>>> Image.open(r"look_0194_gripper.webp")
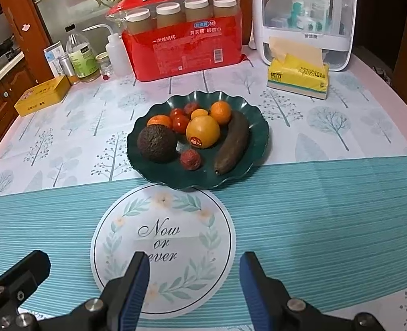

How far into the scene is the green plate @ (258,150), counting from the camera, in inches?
14.6 in.
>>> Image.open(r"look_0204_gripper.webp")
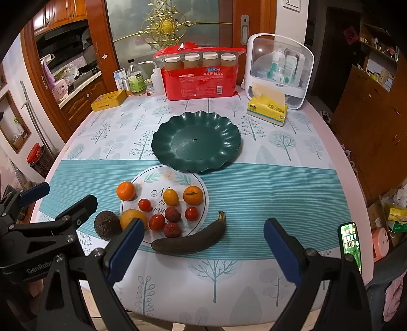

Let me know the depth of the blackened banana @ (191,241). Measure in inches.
9.9 in.
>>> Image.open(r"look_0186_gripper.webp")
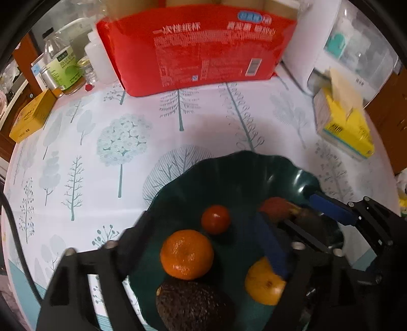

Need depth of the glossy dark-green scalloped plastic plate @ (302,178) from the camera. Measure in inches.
6.1 in.
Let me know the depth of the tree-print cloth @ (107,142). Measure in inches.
7.5 in.
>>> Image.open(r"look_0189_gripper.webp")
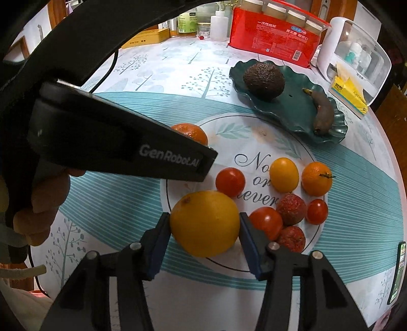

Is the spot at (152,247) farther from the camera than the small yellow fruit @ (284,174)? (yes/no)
No.
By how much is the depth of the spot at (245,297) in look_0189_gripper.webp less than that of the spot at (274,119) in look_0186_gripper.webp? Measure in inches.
4.2 in.
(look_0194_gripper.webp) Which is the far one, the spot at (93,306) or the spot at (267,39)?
The spot at (267,39).
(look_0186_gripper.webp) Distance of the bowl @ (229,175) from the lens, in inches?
6.3 in.
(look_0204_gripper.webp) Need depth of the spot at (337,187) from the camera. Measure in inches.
12.7 in.
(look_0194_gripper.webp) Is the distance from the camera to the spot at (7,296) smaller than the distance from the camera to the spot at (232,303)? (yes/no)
Yes.
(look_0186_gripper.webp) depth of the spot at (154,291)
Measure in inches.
4.4 in.
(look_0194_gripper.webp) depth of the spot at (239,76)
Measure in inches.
22.7 in.
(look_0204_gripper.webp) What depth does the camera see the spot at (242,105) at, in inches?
21.6 in.
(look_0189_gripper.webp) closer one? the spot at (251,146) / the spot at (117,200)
The spot at (117,200).
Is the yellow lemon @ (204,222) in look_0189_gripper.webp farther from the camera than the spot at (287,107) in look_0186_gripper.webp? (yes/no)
No.
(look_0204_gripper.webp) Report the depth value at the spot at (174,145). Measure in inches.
16.5 in.
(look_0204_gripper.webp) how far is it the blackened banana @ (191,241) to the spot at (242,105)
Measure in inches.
20.4 in.
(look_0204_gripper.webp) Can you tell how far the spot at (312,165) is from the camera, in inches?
14.6 in.
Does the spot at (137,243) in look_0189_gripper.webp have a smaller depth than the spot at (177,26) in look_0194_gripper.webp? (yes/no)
Yes.
